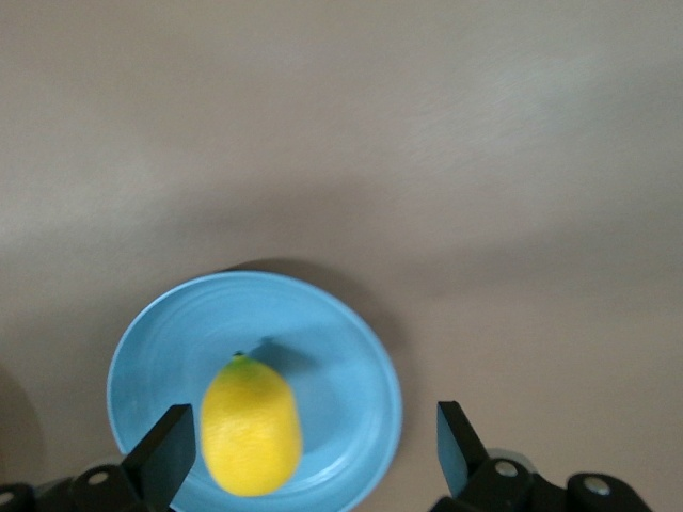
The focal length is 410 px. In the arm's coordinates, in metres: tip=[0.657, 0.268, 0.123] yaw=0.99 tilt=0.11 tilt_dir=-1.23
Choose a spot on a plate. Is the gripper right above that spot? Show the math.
Plate: pixel (342, 353)
Where the gripper would land: (336, 315)
Error right in the picture: about 0.003 m
Error up in the picture: about -0.029 m
Picture right, in the arm's axes = (cos(yaw), sin(yaw)) = (cos(0.99), sin(0.99)) = (0.549, 0.836)
Picture up, in the arm's axes = (-sin(yaw), cos(yaw)) = (-0.836, 0.549)
Move = error right * picture right + error up * picture up = 0.003 * (0.549, 0.836) + (-0.029) * (-0.836, 0.549) = (0.026, -0.013) m
Target = tip + move = (0.657, 0.268) + (0.026, -0.013) = (0.683, 0.255) m
Length of the move = sqrt(0.026^2 + (-0.013)^2) = 0.029 m
Lined up (within 0.02 m)? 0.029 >= 0.02, so no
